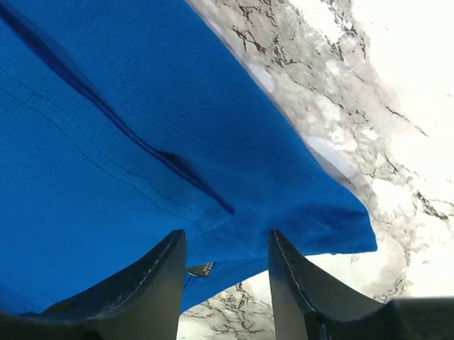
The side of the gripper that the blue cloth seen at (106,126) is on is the left.
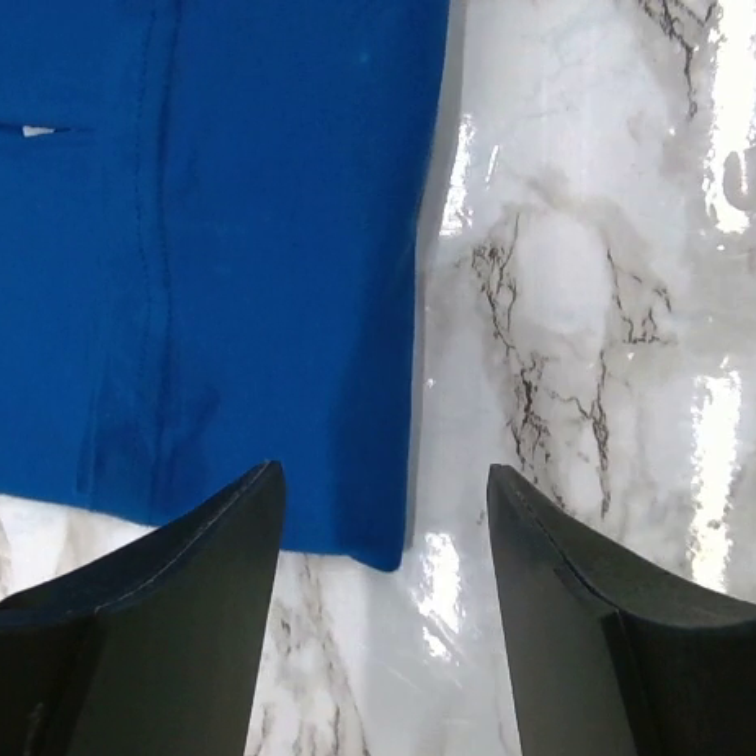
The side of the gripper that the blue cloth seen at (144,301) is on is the left.
